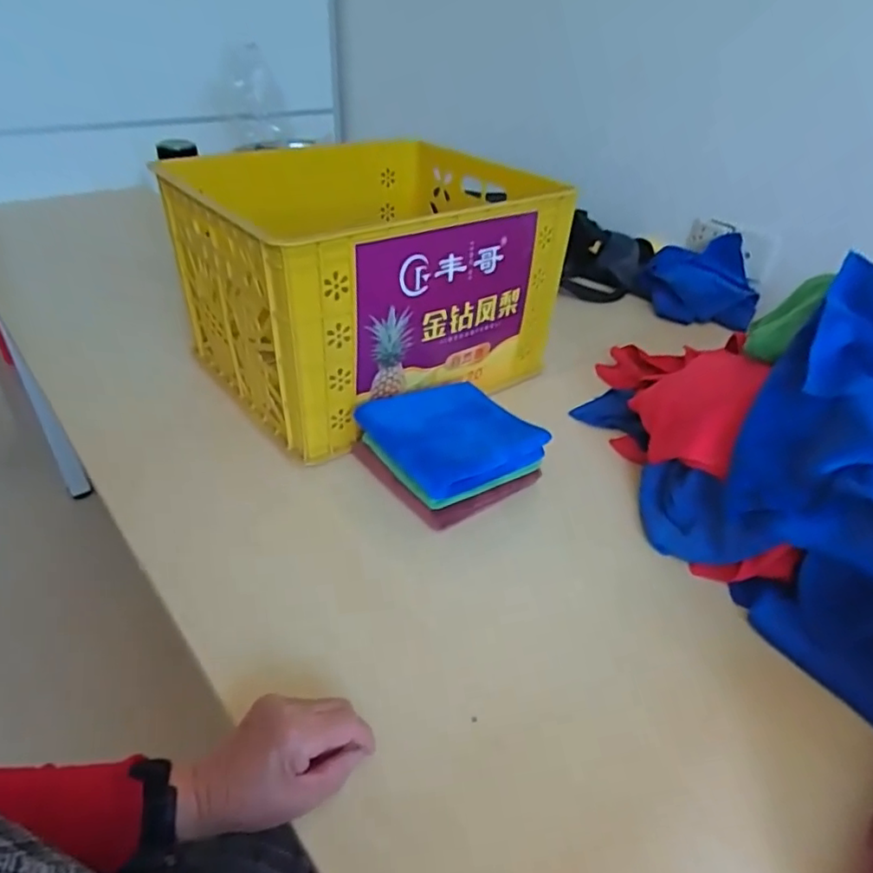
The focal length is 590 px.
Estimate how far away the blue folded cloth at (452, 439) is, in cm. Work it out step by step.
Edge pixels: (362, 440), (551, 440)
Actual size ≈ 22.8 cm
Size in pixels = 551 - 362 = 189 px
Depth = focal length * actual size / size in pixels = 590 * 22.8 / 189 = 71.2 cm
